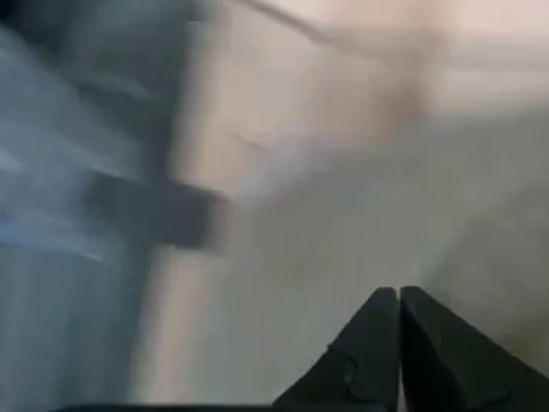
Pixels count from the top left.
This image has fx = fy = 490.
**What distance is there between the spot at pixel (186, 222) and the spot at pixel (228, 337), in centimetres?**
Approximately 4.8cm.

**I'm wondering how far the spot at pixel (88, 384) is from the spot at pixel (159, 344). I need it in centimetres.**
Approximately 3.5cm.

**Say whether the spot at pixel (186, 222) is located less than 40cm from the camera that shot this. Answer yes or no.**
Yes.

**The spot at pixel (228, 337) is how far from the camera, in centimetres?**
Approximately 19.4cm.

**Is it more than 8cm from the camera to the spot at pixel (217, 361)? Answer yes or no.**
Yes.

**For this image, determine the depth of the spot at pixel (159, 344). I need it in centimetres.**
Approximately 20.1cm.

**I'd like the distance from the camera to the spot at pixel (88, 384). I need it in centimetres.**
Approximately 20.7cm.

**Quick sanity check: the spot at pixel (365, 95) more than 40cm out from the camera? Answer yes or no.**
No.

